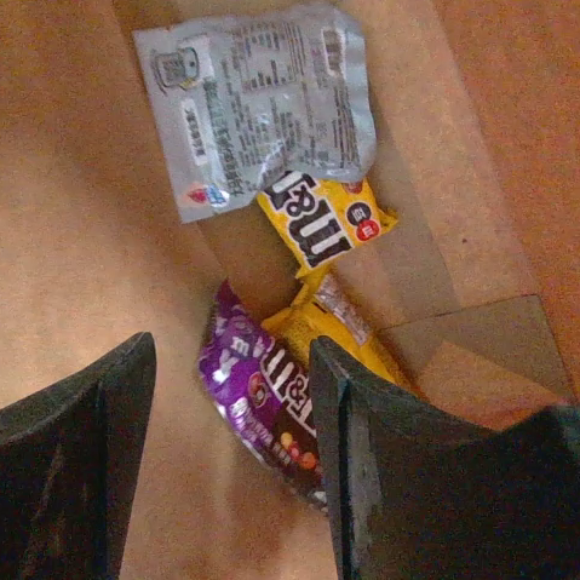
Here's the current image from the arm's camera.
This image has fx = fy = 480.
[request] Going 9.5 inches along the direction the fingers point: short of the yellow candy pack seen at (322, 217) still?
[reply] No
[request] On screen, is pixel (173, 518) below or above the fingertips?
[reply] Below
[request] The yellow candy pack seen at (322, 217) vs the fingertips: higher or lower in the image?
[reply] Higher
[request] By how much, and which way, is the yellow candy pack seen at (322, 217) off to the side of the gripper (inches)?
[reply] 1.6 to the right
